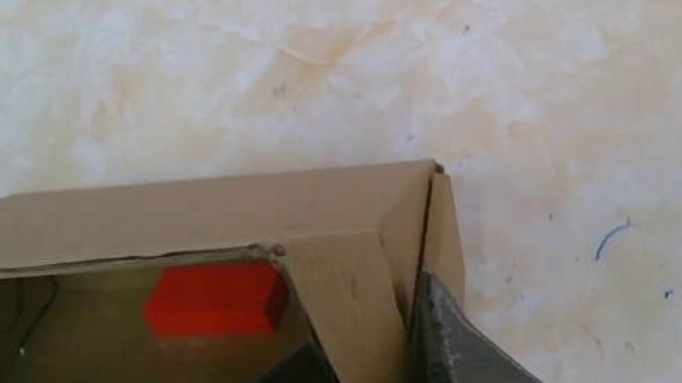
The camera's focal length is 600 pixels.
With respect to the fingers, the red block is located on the left.
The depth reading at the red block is 21.3cm.
